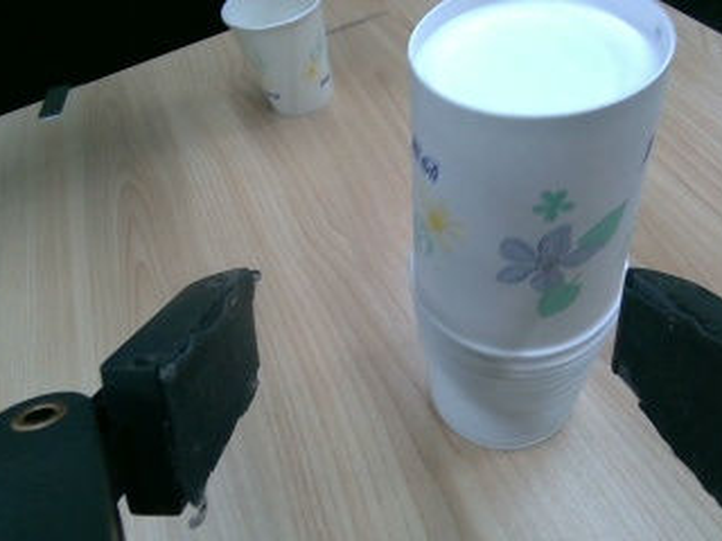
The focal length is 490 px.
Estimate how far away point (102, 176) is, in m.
0.387
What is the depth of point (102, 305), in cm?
31.4
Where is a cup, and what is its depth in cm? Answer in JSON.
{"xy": [276, 28], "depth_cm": 33.0}
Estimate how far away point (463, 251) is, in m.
0.124
